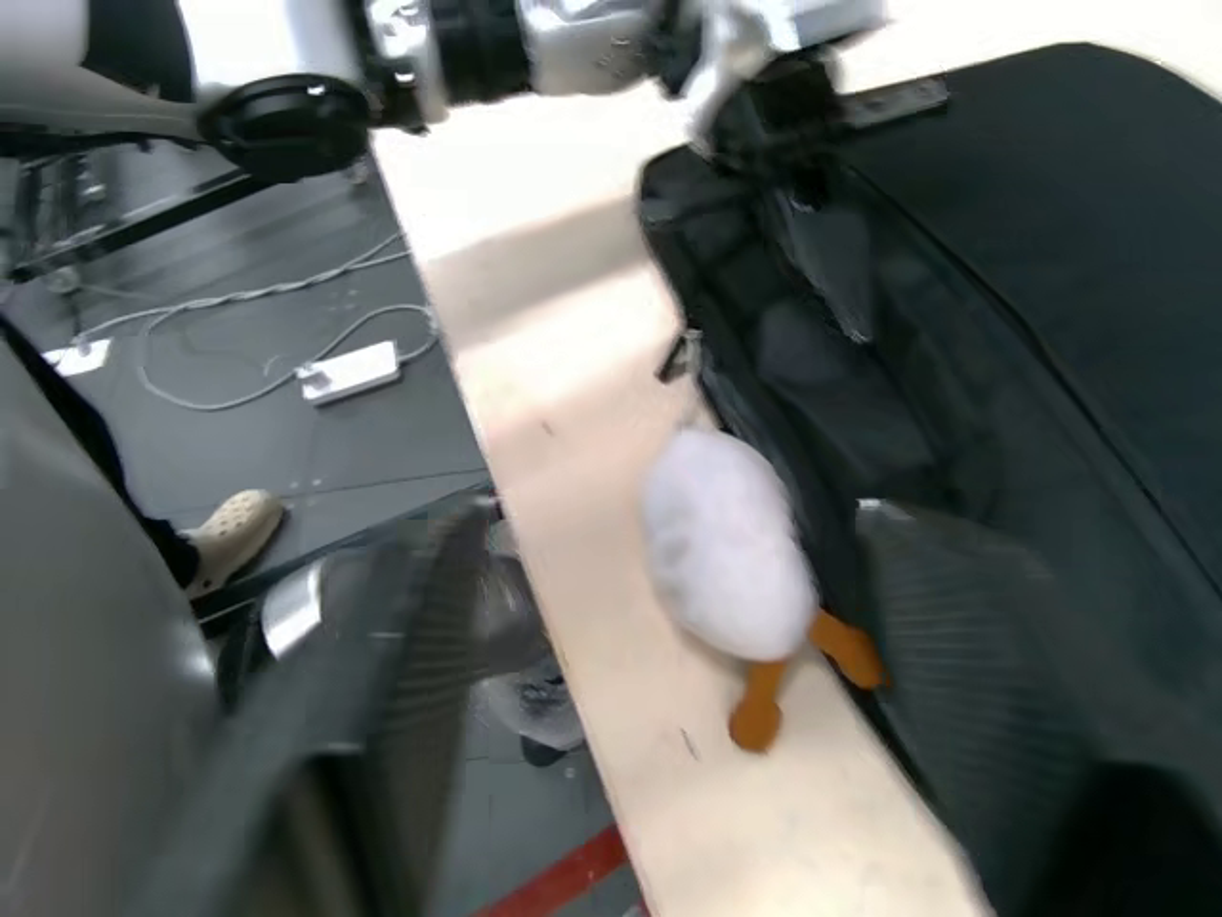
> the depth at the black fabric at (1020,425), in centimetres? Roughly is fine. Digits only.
25
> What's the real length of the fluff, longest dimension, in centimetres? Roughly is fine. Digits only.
9
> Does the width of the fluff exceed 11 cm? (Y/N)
N.
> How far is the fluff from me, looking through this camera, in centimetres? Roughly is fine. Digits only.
26
